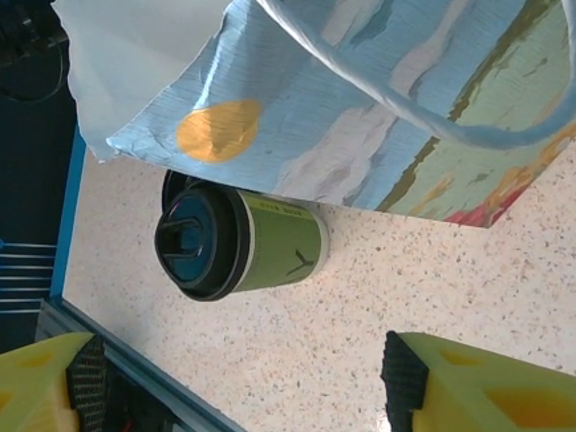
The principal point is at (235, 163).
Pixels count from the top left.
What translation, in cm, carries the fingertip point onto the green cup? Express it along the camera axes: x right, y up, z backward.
(0.1, -1.8, -25.7)
